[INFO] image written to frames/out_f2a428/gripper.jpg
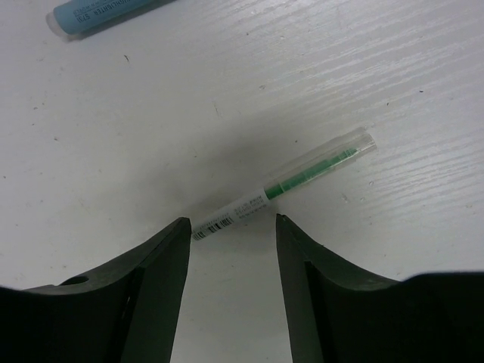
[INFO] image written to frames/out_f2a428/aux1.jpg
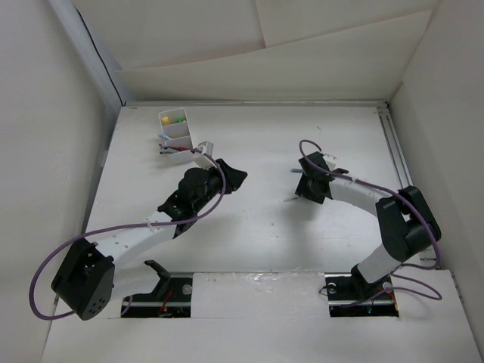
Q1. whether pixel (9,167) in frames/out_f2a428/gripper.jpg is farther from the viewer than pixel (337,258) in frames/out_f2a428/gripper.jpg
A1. Yes.

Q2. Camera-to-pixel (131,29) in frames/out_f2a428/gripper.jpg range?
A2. 131 millimeters.

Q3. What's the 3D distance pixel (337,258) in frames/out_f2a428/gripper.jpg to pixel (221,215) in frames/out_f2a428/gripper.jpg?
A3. 80 millimeters.

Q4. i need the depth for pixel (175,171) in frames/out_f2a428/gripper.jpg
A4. 154 millimeters.

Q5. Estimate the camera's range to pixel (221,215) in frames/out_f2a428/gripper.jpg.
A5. 159 millimeters.

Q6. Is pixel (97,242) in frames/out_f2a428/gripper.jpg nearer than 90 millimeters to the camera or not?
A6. No.

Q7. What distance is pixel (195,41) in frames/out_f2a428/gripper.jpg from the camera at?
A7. 129 millimeters.

